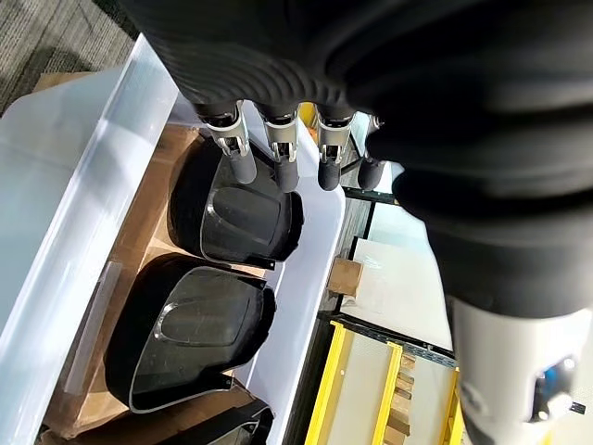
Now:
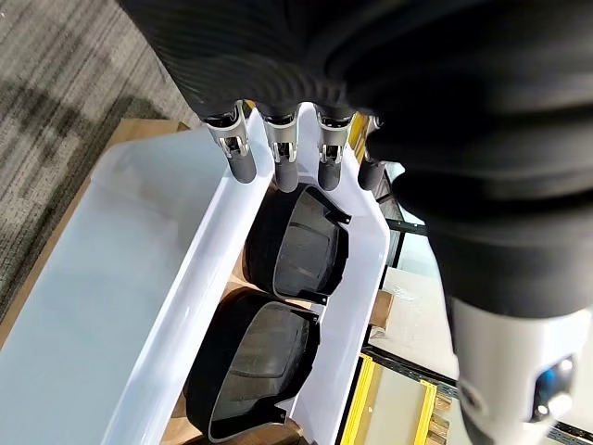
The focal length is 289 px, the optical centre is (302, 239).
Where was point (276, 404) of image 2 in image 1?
[222, 372]
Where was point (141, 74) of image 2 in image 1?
[62, 22]
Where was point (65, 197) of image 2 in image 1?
out of view
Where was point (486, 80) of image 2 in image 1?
on the gripper
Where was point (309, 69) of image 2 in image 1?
on the gripper
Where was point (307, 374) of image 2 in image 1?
[262, 340]
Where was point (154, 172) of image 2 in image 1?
[56, 124]
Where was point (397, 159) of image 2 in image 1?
on the gripper
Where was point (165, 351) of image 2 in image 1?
[42, 318]
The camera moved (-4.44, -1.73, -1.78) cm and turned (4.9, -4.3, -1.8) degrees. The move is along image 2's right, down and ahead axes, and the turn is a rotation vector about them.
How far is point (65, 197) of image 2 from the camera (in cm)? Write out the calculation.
In image 1: out of view, so can't triangulate
Depth by eye: about 47.9 cm
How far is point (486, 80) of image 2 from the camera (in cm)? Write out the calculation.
In image 1: it moves with the camera, so can't triangulate
Depth by eye: about 4.3 cm
